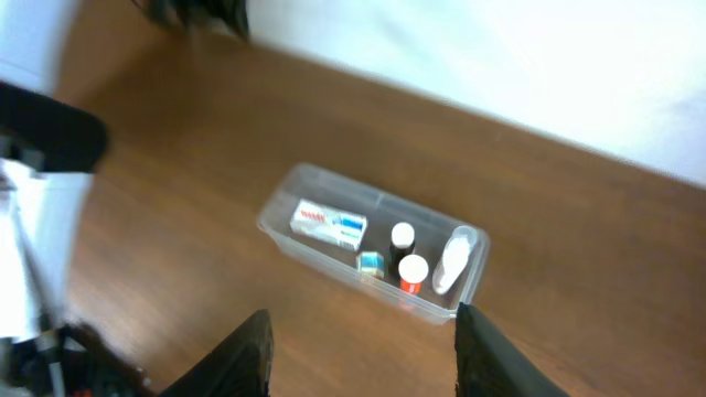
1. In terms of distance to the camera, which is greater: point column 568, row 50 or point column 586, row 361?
point column 568, row 50
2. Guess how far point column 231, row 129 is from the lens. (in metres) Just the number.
0.783
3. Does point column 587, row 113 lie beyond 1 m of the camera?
no
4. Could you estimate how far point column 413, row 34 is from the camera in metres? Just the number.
0.702
